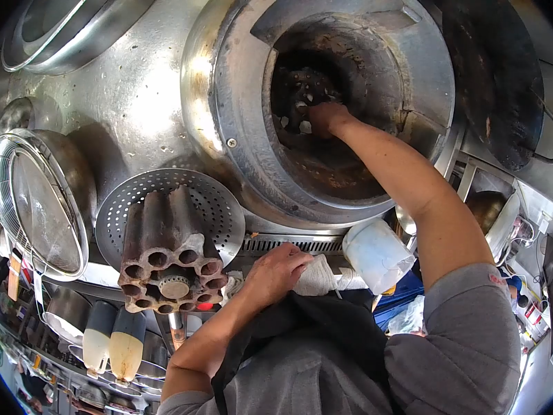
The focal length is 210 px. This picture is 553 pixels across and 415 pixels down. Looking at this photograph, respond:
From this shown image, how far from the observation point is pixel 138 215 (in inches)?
10.21

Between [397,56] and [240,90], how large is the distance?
346 mm

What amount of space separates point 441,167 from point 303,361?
24.03 inches

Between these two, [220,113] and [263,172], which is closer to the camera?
[220,113]

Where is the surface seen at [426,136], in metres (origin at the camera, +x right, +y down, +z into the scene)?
(0.290, -0.139, 0.320)

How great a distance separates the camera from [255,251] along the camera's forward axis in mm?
497

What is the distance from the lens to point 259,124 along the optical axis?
230 millimetres

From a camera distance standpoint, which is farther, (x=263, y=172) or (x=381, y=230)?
(x=381, y=230)

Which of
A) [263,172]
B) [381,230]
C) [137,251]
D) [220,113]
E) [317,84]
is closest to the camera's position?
[137,251]

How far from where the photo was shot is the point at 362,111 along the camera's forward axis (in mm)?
510

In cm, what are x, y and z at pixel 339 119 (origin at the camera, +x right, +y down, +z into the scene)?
(11.0, -15.7, 34.2)

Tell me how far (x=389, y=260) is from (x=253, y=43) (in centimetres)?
47.8

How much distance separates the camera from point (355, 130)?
1.033 ft

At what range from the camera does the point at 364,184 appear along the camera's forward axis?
0.372 metres

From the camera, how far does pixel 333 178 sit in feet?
1.255

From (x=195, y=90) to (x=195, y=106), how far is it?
2.3 cm

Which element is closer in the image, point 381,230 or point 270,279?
point 270,279

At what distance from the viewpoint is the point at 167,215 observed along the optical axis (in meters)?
0.256

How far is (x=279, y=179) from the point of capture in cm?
28.5

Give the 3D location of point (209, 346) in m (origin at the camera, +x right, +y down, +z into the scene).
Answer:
(-0.116, 0.235, 0.292)

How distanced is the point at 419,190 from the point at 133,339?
2.059 feet

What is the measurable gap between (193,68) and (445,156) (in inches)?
25.61

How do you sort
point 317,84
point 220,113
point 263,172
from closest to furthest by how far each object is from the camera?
1. point 220,113
2. point 263,172
3. point 317,84
